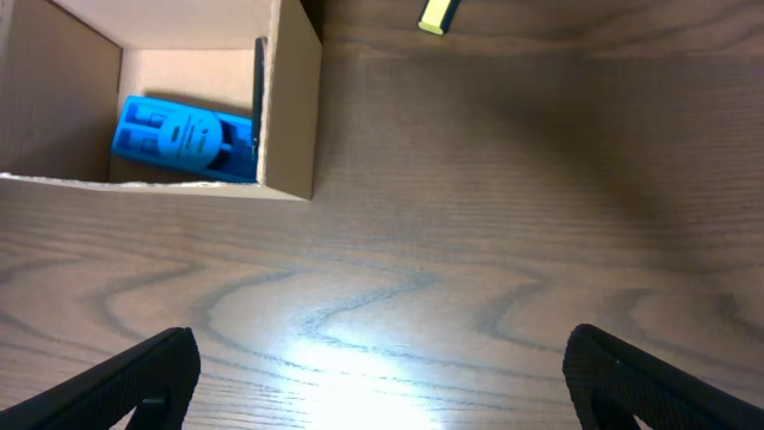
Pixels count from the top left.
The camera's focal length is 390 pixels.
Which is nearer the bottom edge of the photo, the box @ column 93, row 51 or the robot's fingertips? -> The robot's fingertips are nearer the bottom of the photo than the box @ column 93, row 51.
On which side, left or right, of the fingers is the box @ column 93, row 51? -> Left, judging by the image.
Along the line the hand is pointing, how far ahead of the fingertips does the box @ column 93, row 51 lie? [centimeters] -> That'd be 27.2 cm.
